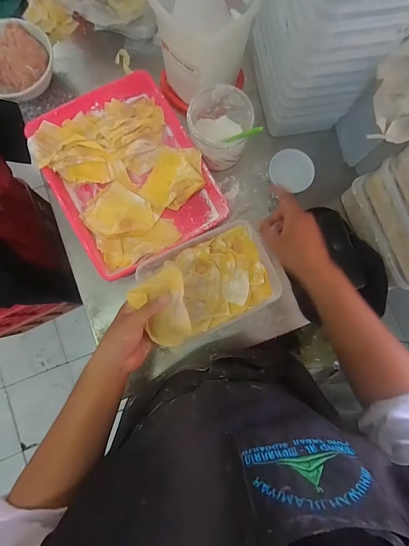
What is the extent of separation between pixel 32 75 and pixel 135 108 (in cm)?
21.1

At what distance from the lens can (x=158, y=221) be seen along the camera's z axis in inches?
22.37

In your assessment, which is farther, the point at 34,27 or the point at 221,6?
the point at 34,27

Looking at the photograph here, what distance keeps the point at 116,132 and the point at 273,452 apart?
583mm

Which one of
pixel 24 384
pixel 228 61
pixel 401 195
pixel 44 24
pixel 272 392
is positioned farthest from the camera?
pixel 24 384

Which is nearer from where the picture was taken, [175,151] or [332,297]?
[332,297]

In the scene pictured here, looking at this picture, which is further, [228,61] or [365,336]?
[228,61]

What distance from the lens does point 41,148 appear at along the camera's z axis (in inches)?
21.53

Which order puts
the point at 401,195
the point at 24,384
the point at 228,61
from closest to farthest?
the point at 401,195 < the point at 228,61 < the point at 24,384

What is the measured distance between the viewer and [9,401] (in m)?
1.33

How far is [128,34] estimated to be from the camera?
0.59 meters

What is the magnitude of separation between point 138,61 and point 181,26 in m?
0.23

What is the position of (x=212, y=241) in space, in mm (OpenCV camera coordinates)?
(16, -61, 531)

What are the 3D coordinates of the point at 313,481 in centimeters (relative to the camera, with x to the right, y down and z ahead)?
(7.5, 14.2, 18.9)

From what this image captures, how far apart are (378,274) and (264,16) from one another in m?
0.53

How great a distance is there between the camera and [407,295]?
29.68 inches

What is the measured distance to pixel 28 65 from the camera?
547 mm

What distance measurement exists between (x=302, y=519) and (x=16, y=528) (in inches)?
12.30

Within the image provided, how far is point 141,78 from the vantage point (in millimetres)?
549

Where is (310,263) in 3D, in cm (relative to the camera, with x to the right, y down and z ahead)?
(15.5, -1.4, 39.9)

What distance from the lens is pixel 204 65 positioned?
49.0 centimetres

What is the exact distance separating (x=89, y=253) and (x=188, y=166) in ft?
0.85

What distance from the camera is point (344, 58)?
16.05 inches
